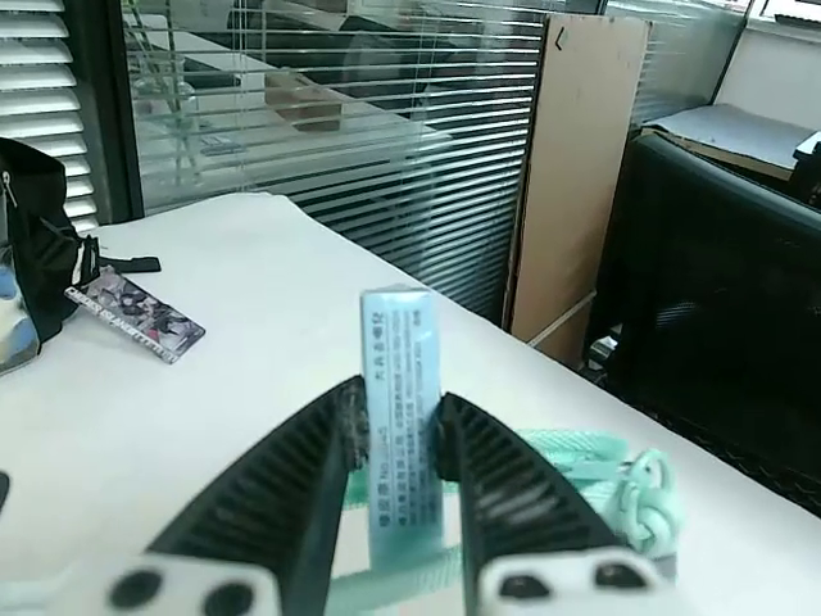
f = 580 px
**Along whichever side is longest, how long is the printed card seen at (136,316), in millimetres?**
92 mm

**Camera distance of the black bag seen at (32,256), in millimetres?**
412 mm

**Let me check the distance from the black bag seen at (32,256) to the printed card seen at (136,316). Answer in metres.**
0.086 m

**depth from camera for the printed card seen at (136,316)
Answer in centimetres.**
47.0 cm

